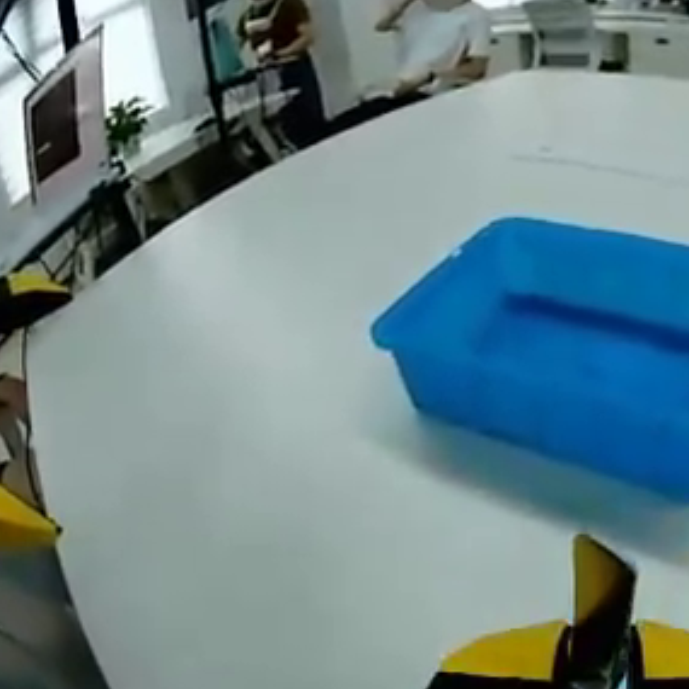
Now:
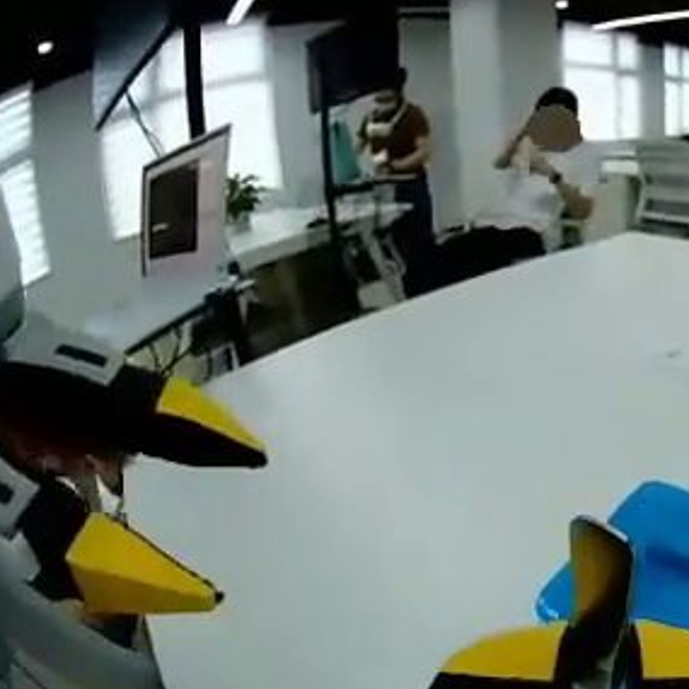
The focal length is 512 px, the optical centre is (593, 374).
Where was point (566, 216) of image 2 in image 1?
[459, 78]
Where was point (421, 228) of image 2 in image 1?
[312, 112]
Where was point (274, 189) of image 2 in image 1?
[160, 109]
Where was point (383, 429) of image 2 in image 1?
[259, 259]
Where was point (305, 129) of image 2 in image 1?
[185, 39]
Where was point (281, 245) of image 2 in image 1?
[171, 154]
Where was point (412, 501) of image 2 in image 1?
[282, 308]
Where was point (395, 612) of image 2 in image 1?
[259, 408]
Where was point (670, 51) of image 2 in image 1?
out of view
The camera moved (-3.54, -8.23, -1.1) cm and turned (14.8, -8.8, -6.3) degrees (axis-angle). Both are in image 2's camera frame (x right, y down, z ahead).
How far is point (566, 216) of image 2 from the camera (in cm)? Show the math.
In image 1: (459, 78)
Lens distortion: too large to triangulate
Estimated depth ~ 220.1 cm
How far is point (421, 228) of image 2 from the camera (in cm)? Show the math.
In image 1: (312, 112)
Lens distortion: too large to triangulate
Estimated depth ~ 238.1 cm
